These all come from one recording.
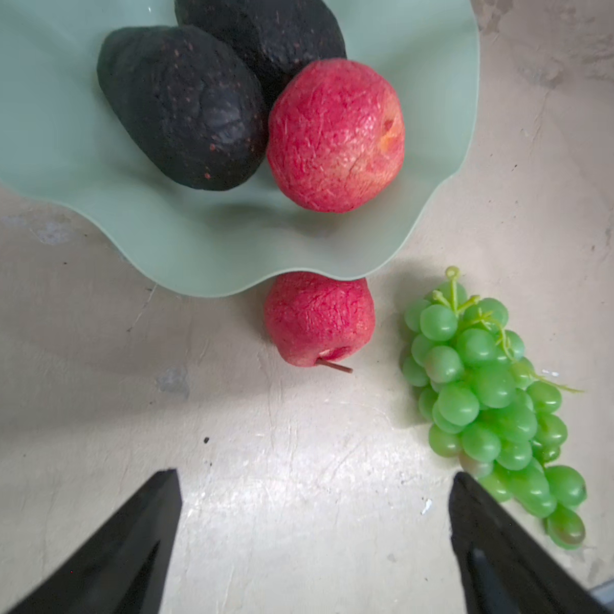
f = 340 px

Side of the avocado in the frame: left.
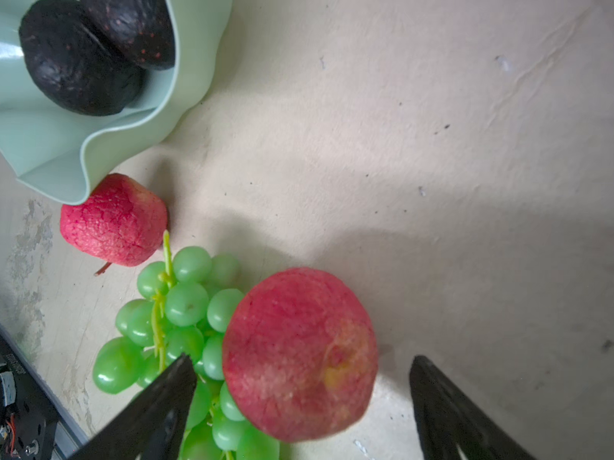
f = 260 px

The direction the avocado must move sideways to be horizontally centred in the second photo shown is right.
